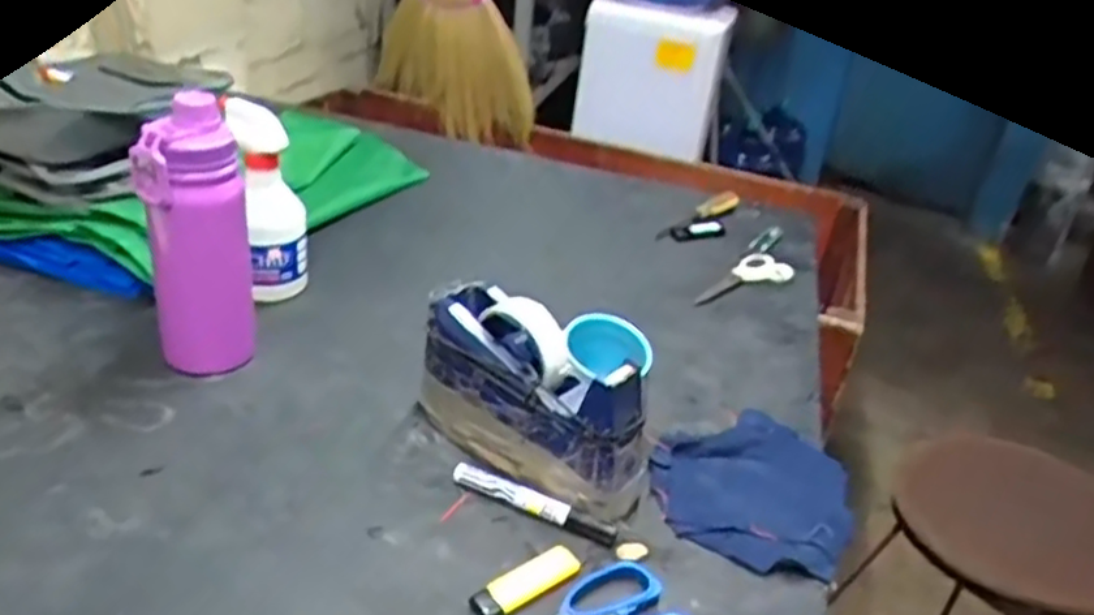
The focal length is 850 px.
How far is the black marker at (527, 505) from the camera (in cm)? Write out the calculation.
Edges: (453, 470), (617, 536)
Actual size across the line of sight ~ 13.3 cm
Apparent size = sqrt((617 - 453)**2 + (536 - 470)**2) = 177 px
Depth = focal length * actual size / apparent size = 850 * 13.3 / 177 = 63.9 cm
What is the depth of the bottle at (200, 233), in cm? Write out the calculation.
Edges: (175, 94), (223, 373)
Actual size across the line of sight ~ 23.6 cm
Apparent size = sqrt((223 - 175)**2 + (373 - 94)**2) = 283 px
Depth = focal length * actual size / apparent size = 850 * 23.6 / 283 = 70.9 cm
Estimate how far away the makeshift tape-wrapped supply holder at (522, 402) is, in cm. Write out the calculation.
Edges: (434, 294), (625, 519)
Actual size across the line of sight ~ 23.5 cm
Apparent size = sqrt((625 - 434)**2 + (519 - 294)**2) = 295 px
Depth = focal length * actual size / apparent size = 850 * 23.5 / 295 = 67.7 cm
